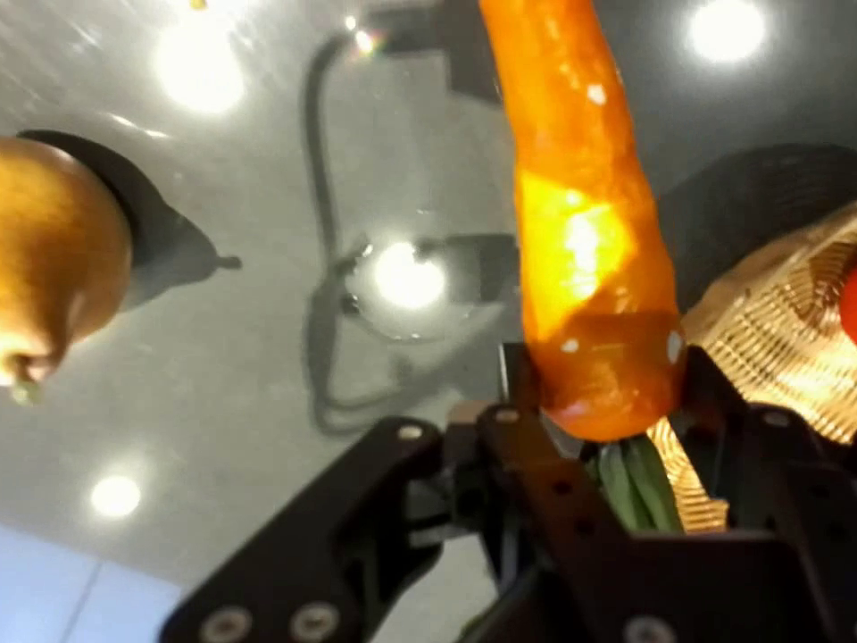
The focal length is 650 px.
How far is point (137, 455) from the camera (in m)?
0.296
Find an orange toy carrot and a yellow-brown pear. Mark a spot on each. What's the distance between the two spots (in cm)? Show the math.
Orange toy carrot: pixel (581, 205), depth ~ 14.3 cm
Yellow-brown pear: pixel (15, 250), depth ~ 18.0 cm
Gap across the image ~ 15.0 cm
Depth gap = 18.0 - 14.3 = 3.7 cm
Total distance = sqrt(gap across the image**2 + depth gap**2) = sqrt(15.0**2 + 3.7**2) = 15.4 cm
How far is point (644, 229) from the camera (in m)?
0.146
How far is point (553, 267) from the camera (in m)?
0.148
